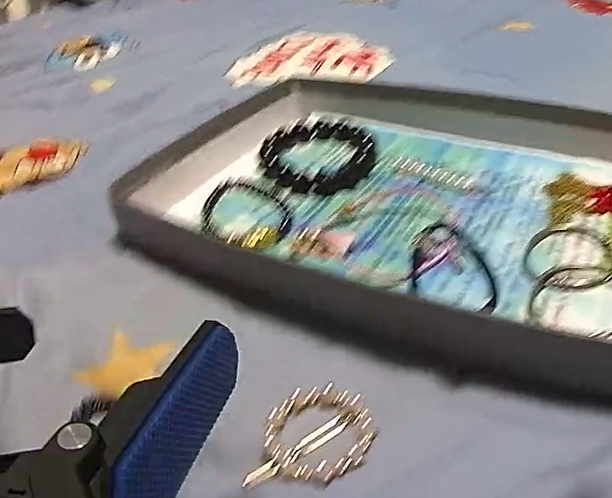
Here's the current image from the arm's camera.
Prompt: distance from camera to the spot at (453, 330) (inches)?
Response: It's about 6.9 inches away.

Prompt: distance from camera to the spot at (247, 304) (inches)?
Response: It's about 9.2 inches away.

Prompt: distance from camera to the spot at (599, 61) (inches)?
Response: It's about 17.1 inches away.

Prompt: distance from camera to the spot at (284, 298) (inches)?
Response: It's about 8.7 inches away.

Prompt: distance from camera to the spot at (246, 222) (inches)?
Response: It's about 11.5 inches away.

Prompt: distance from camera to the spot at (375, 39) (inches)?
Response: It's about 20.8 inches away.

